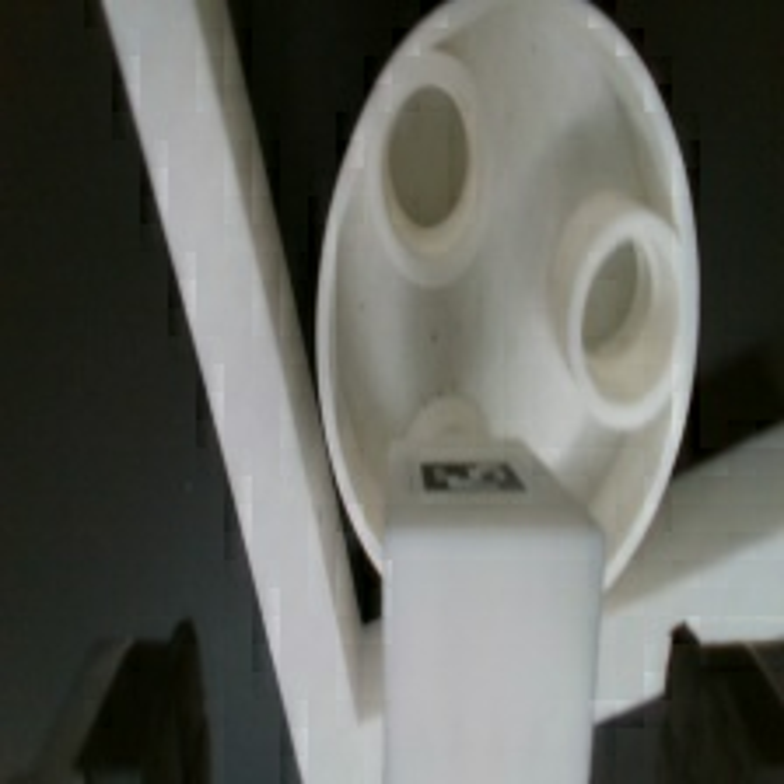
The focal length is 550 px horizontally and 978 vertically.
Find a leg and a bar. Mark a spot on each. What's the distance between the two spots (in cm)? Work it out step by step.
Leg: at (491, 649), depth: about 9.0 cm
Bar: at (246, 351), depth: about 14.5 cm
Difference in the image plane: about 6.2 cm
Depth difference = 14.5 - 9.0 = 5.5 cm
Straight-line distance = sqrt(difference in the image plane^2 + depth difference^2) = sqrt(6.2^2 + 5.5^2) = 8.3 cm
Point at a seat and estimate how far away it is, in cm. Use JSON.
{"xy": [491, 281], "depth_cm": 16.5}
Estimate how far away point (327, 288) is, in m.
0.144
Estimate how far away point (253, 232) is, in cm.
14.2
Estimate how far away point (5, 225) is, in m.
0.166
